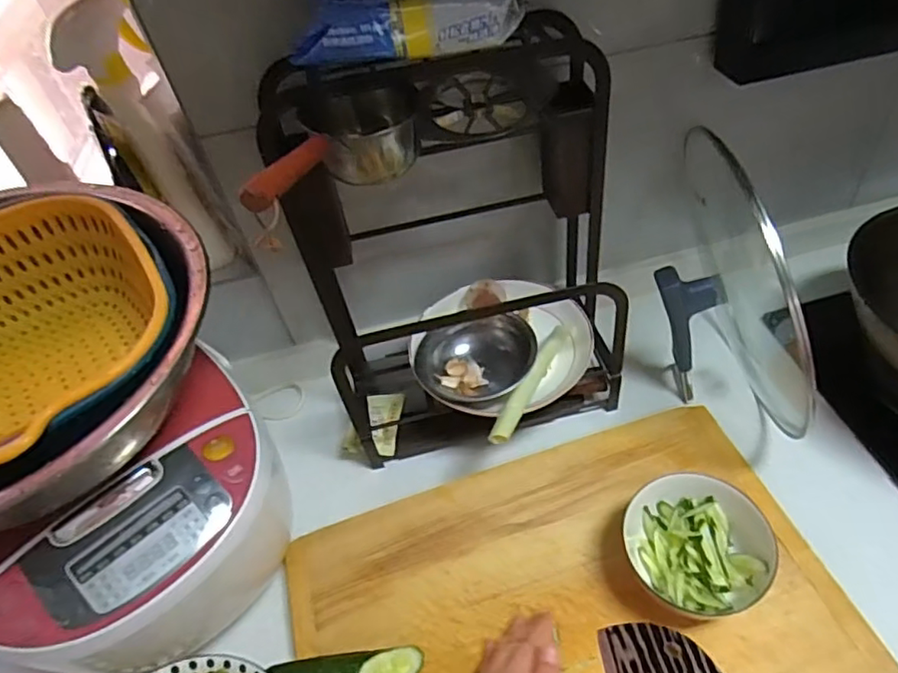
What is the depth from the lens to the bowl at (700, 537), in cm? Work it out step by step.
Opposite edges: (624, 545), (777, 545)
True size across the line of sight ≈ 14.0 cm
Apparent size = 777 - 624 = 153 px
Focal length ≈ 610 px
Depth = focal length × true size / apparent size = 610 × 14.0 / 153 = 55.8 cm
